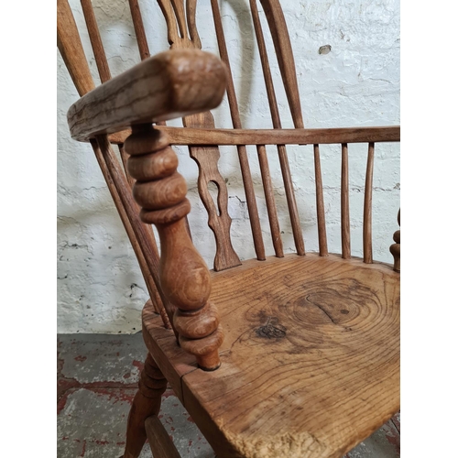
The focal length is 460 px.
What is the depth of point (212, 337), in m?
0.487
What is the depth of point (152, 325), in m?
0.616
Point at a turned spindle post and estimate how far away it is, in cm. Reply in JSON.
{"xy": [174, 242], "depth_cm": 43.9}
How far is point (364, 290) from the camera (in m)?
0.705
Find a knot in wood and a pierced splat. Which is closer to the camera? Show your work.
Knot in wood: pixel (271, 331), depth ~ 60.8 cm
Pierced splat: pixel (203, 179), depth ~ 76.5 cm
Depths: 60.8 < 76.5
Answer: knot in wood
